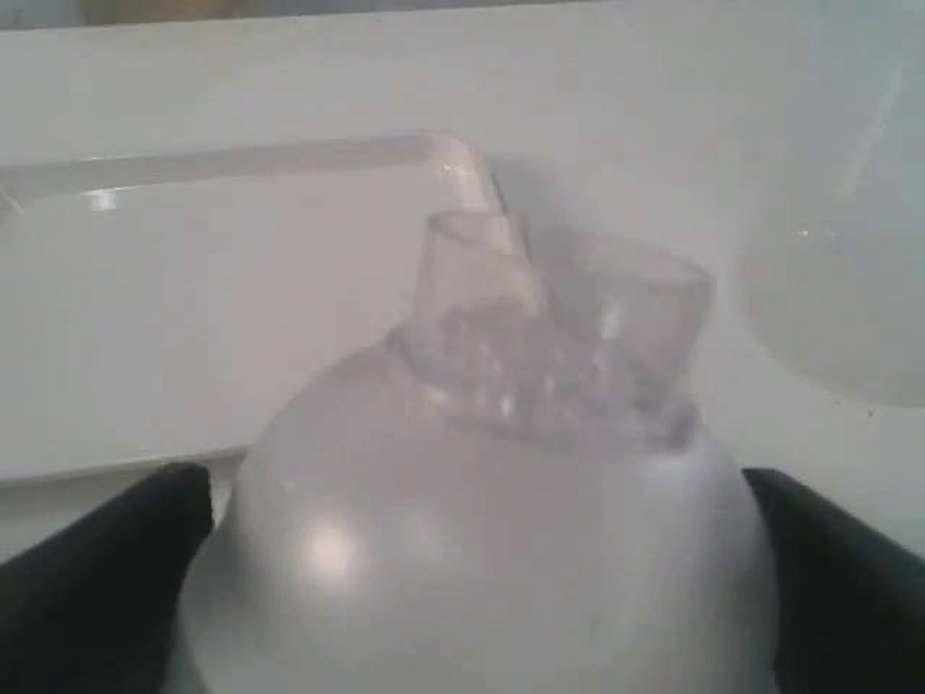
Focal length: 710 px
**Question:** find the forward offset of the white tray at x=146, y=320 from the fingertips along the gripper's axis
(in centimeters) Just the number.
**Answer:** 14.5

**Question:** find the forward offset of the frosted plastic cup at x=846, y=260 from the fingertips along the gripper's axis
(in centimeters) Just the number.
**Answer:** 17.6

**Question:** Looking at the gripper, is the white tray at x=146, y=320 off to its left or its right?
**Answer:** left

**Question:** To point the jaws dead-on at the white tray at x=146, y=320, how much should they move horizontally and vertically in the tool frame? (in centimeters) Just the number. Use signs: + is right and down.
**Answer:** (-11.7, 2.3)

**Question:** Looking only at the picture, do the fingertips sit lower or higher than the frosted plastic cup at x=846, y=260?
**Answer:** lower

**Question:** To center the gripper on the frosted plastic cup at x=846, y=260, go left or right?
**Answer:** right

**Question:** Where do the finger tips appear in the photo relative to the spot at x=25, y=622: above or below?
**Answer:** above

